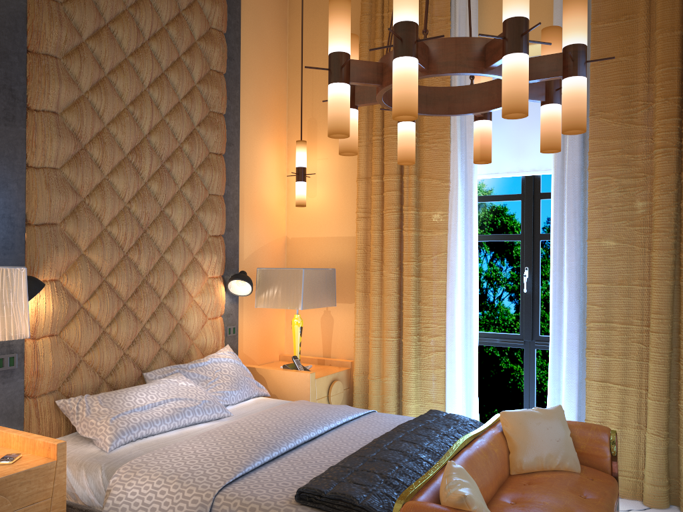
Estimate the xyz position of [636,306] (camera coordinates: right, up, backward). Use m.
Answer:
(1.84, -0.24, -3.68)

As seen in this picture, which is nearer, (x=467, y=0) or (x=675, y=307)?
(x=675, y=307)

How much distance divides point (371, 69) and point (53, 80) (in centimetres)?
178

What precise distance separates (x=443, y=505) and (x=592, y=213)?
7.93 feet

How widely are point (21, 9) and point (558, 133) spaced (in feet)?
8.76

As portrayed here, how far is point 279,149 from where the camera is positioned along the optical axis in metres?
5.02

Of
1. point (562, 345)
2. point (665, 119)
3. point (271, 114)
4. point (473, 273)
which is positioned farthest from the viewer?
point (271, 114)

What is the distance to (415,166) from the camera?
4333mm

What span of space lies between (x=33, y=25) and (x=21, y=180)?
0.79m

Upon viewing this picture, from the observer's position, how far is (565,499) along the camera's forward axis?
264 cm

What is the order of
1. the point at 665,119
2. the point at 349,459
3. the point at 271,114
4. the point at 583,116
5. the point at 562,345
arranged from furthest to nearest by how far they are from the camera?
the point at 271,114 > the point at 562,345 > the point at 665,119 > the point at 349,459 > the point at 583,116

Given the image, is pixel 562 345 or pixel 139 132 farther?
pixel 562 345

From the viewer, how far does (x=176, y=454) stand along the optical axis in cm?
272

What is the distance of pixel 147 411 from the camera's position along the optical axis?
3.17 meters

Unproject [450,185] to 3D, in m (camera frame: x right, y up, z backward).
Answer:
(0.78, 0.60, -4.25)

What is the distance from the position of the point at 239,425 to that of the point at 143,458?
53cm

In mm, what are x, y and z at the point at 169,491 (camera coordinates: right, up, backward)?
(-714, -925, -2449)

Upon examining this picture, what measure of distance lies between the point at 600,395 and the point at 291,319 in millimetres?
2495

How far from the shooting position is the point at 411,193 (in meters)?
4.33

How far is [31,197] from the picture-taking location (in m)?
3.00

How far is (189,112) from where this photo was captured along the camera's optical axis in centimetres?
398

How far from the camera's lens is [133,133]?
3.53m

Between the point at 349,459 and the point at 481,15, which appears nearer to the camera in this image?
the point at 349,459
